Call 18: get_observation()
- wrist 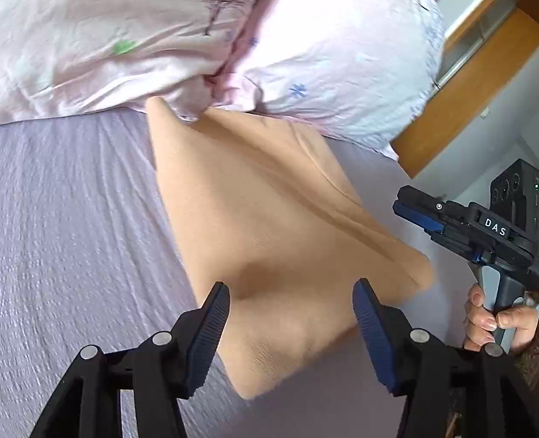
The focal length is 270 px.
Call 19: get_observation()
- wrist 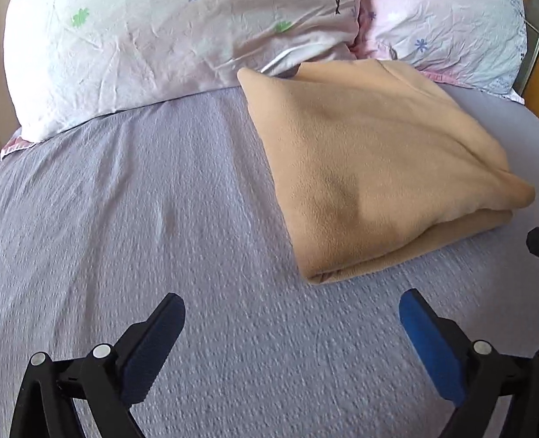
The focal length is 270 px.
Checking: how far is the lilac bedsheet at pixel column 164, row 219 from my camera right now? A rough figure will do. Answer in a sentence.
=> The lilac bedsheet at pixel column 164, row 219 sits about 169 mm away.
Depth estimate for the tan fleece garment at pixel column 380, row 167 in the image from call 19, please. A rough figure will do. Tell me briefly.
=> 145 mm.
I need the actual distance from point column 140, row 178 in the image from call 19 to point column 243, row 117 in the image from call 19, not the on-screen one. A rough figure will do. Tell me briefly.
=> roughly 111 mm
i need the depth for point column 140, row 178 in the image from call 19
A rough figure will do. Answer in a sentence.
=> The depth is 199 mm.
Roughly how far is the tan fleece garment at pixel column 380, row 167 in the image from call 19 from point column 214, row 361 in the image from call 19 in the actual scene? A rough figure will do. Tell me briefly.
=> 138 mm or so.
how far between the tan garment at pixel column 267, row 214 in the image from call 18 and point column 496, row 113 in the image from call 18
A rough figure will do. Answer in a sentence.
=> It comes to 2203 mm.
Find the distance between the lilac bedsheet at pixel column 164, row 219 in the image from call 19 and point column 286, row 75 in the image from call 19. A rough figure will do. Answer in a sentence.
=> It comes to 244 mm.
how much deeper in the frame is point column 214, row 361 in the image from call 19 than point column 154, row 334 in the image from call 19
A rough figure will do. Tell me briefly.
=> Looks like 29 mm.
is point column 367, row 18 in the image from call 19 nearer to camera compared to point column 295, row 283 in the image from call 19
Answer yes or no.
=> No.
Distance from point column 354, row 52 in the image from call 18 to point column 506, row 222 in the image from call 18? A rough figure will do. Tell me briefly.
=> roughly 287 mm
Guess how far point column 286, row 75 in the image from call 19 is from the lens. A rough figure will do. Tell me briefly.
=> About 304 mm.
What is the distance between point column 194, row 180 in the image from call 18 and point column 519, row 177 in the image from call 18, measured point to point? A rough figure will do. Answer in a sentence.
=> The distance is about 288 mm.
